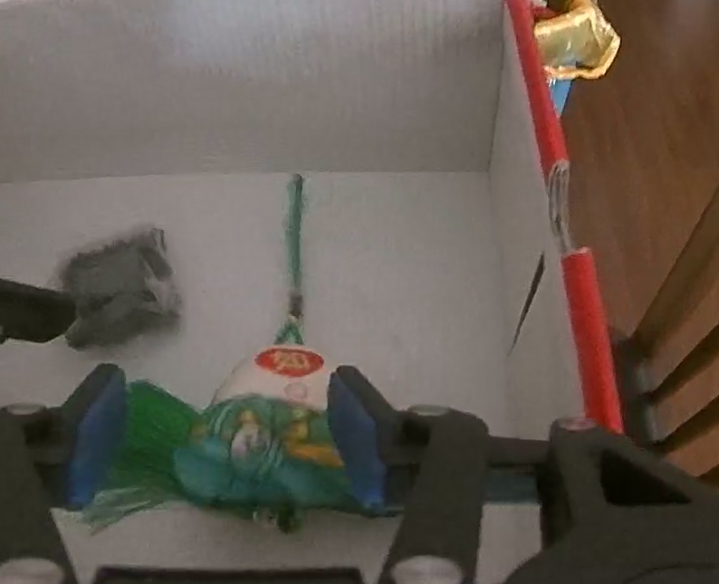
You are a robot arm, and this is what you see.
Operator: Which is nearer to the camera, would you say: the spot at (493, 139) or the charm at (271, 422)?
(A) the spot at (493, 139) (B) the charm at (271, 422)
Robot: (B) the charm at (271, 422)
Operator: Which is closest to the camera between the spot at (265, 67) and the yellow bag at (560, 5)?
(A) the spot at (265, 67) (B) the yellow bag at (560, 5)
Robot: (A) the spot at (265, 67)
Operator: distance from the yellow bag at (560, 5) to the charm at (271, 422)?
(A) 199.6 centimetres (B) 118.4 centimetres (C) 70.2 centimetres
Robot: (B) 118.4 centimetres
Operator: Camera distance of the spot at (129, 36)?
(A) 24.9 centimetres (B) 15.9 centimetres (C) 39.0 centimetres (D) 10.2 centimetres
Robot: (A) 24.9 centimetres
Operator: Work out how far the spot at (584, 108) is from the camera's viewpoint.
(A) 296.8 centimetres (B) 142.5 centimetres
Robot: (B) 142.5 centimetres
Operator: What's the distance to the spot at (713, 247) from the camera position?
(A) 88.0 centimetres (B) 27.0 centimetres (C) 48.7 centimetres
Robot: (C) 48.7 centimetres
